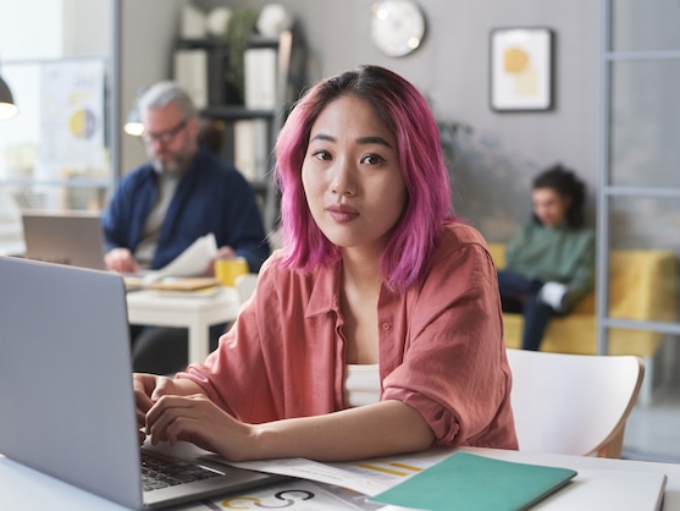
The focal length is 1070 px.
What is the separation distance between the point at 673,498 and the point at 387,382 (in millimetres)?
388

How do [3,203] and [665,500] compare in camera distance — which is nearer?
[665,500]

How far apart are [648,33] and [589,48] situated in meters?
1.27

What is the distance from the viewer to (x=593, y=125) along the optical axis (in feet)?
17.7

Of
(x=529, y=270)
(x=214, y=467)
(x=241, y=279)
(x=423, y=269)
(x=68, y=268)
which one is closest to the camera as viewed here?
(x=68, y=268)

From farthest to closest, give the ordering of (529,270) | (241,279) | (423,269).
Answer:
(529,270) → (241,279) → (423,269)

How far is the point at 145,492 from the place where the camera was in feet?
3.61

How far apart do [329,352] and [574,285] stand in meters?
3.57

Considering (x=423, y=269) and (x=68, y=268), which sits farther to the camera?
(x=423, y=269)

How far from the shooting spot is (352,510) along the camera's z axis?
1.08 metres

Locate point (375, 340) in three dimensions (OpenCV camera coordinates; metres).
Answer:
(0.05, 0.12, 1.54)

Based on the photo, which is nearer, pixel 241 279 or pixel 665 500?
pixel 665 500

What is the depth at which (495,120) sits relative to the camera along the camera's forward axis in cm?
562

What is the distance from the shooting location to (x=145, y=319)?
3.05 meters

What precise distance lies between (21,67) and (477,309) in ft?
14.5

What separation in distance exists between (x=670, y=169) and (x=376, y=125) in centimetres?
291

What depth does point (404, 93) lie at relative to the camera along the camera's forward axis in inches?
59.7

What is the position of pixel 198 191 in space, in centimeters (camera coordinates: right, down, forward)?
(-53, -24, 399)

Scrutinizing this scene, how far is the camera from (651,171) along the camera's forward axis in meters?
4.16

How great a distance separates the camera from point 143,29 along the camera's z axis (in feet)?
19.0

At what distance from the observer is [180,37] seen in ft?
20.3

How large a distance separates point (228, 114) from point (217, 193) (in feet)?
6.82

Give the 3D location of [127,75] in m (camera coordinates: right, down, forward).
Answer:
(-1.12, -0.95, 5.68)
